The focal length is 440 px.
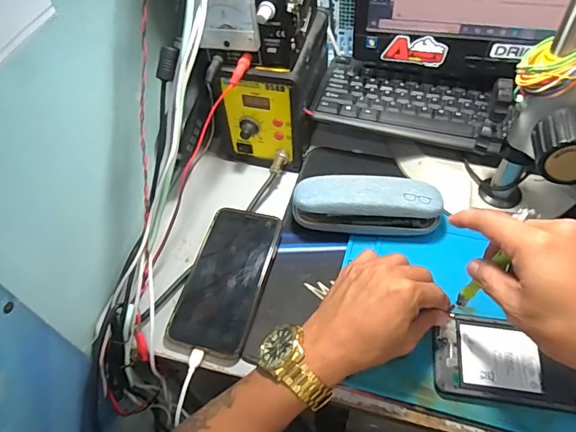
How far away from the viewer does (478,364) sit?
0.39m

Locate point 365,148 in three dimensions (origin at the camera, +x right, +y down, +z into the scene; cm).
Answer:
(10.1, -8.8, 57.6)

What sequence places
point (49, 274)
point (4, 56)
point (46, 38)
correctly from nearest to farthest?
1. point (4, 56)
2. point (46, 38)
3. point (49, 274)

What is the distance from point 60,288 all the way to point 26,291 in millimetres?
36

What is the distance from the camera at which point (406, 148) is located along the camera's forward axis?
54.7 centimetres

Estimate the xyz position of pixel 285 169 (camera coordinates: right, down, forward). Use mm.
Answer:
(-3, -59, 554)

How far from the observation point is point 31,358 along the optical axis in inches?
14.38

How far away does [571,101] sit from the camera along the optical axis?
35.8 cm

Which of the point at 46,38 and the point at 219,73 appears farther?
the point at 219,73

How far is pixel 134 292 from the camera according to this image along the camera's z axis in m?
0.41

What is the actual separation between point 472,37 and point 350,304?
0.33 metres

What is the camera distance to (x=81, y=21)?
36.2cm

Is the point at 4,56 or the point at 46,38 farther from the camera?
the point at 46,38

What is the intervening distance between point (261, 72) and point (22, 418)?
38.8 cm

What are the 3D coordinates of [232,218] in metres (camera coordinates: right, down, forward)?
(-0.062, 0.003, 0.493)

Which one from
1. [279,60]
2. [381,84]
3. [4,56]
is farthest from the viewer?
[381,84]

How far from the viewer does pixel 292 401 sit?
34.4 centimetres

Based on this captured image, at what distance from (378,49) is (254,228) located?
257mm

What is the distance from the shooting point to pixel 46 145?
1.149 ft

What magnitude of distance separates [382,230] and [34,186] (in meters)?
0.33

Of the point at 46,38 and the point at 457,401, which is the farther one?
the point at 457,401

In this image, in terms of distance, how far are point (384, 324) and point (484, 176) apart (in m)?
0.24

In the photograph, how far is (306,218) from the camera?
1.614 ft
